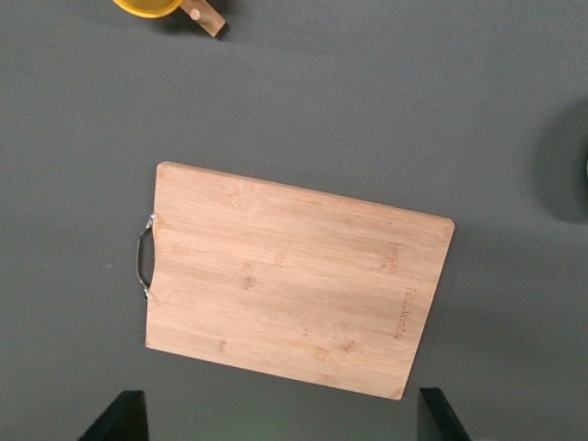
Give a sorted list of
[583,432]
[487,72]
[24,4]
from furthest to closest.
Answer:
[583,432] > [24,4] > [487,72]

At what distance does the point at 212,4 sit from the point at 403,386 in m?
0.481

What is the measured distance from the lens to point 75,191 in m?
0.546

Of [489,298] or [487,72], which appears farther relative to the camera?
[489,298]

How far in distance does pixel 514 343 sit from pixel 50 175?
22.76 inches

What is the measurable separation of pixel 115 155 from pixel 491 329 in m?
0.478

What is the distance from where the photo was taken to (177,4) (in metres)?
0.431

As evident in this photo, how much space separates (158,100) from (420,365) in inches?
16.98

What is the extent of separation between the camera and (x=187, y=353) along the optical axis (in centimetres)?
58.1

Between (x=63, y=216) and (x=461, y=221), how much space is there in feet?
1.508

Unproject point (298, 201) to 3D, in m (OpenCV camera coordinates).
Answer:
(0.005, -0.020, 0.507)

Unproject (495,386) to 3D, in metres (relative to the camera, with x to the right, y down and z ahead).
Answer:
(0.250, 0.207, 0.554)

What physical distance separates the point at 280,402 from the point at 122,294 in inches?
9.57

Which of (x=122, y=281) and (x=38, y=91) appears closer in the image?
(x=38, y=91)

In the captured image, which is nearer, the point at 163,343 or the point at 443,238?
the point at 443,238

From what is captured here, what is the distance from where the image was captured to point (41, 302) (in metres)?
0.595

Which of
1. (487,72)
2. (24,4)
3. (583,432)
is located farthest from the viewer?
(583,432)

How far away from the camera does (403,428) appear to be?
0.585 m

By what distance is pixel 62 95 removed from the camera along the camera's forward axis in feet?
1.693

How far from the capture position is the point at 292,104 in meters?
0.491

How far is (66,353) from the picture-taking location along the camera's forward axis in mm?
613

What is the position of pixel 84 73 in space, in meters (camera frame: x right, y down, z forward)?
(-0.223, -0.156, 0.507)

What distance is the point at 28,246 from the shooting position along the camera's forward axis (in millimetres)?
573
